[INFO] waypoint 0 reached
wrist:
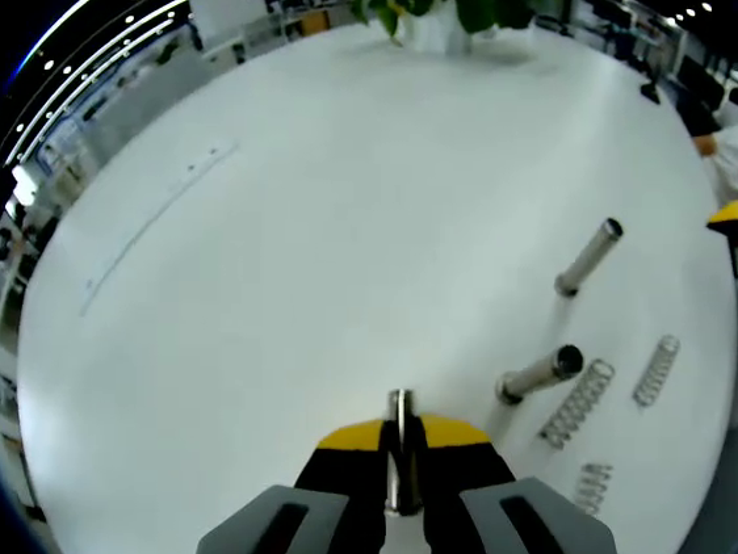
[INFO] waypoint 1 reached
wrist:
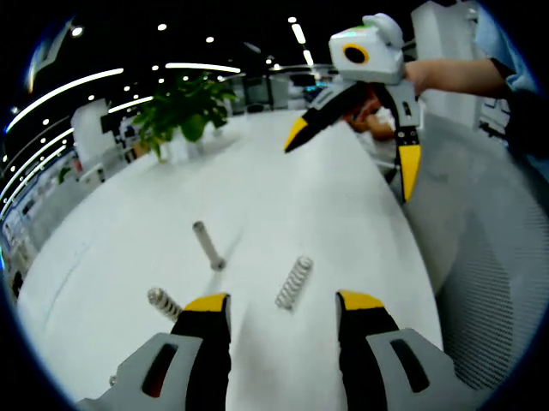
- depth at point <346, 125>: 74.3 centimeters
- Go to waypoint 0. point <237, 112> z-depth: 34.6 centimeters
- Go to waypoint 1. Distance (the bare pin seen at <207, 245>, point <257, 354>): 10.6 centimeters
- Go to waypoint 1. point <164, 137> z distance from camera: 46.0 centimeters
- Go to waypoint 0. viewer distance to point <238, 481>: 10.8 centimeters
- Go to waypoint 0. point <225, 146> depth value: 28.4 centimeters
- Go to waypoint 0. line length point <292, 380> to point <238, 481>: 6.9 centimeters
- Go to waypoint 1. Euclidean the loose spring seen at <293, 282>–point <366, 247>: 9.1 centimeters
